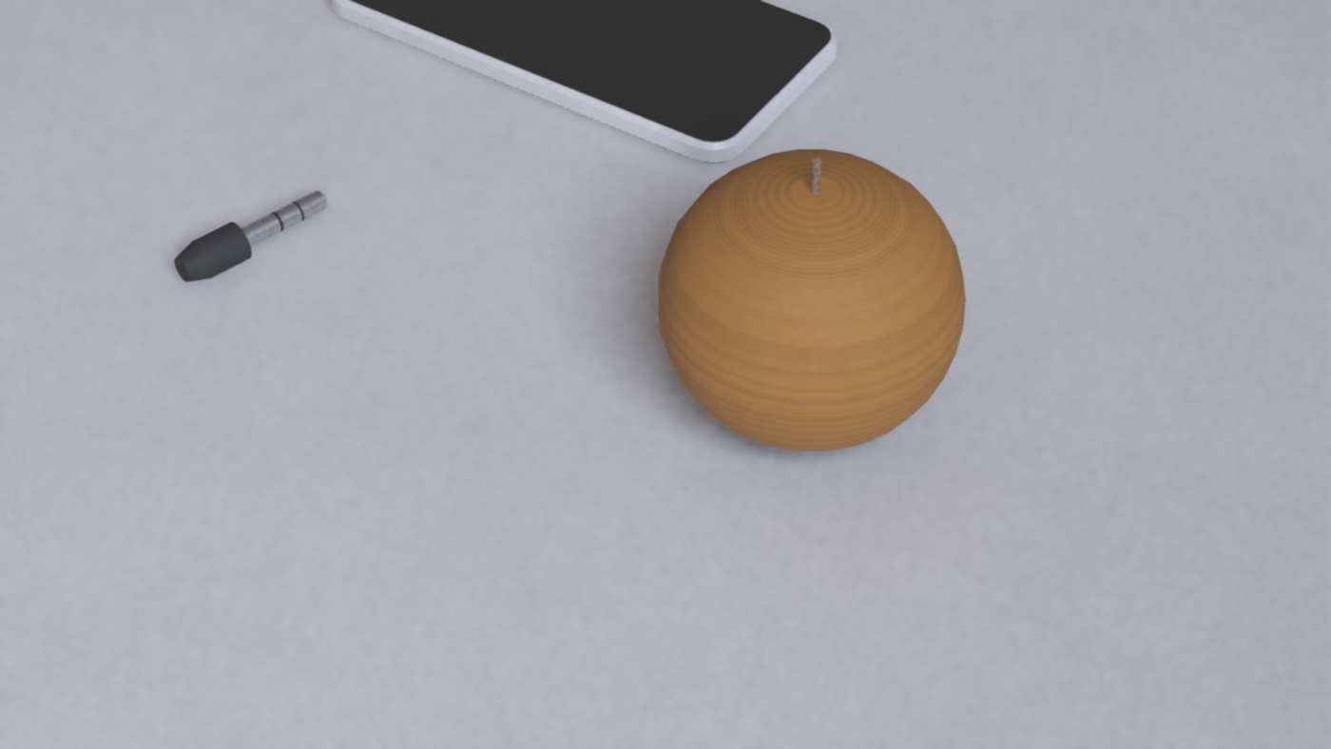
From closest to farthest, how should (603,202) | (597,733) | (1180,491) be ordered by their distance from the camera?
(597,733), (1180,491), (603,202)

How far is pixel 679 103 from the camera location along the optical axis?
83.4 centimetres

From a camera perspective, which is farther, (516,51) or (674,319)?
(516,51)

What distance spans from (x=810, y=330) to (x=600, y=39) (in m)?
0.211

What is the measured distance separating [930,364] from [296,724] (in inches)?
7.43

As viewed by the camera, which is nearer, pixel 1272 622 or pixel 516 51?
pixel 1272 622

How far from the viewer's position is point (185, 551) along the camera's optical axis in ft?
2.321

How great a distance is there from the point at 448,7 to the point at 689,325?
0.219 meters

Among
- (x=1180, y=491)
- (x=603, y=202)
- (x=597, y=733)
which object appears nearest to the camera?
(x=597, y=733)

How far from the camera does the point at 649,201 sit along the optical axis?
31.96 inches

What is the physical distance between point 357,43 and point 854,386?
10.32 inches

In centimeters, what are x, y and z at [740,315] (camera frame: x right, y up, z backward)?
(1.9, 1.5, -68.5)

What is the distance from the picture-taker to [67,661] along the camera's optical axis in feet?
2.231

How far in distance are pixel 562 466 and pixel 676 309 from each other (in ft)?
0.196

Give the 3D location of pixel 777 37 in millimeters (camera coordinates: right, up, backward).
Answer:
(36, 109, -859)

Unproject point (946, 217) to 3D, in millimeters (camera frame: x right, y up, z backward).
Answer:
(85, 48, -806)

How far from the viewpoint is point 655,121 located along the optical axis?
82.7 cm

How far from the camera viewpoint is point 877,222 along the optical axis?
690mm

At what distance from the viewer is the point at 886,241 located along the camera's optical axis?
2.257ft

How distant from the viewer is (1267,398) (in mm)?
748

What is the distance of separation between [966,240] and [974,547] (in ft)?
0.414

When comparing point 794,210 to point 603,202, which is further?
point 603,202

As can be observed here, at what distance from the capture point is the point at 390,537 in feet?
2.332
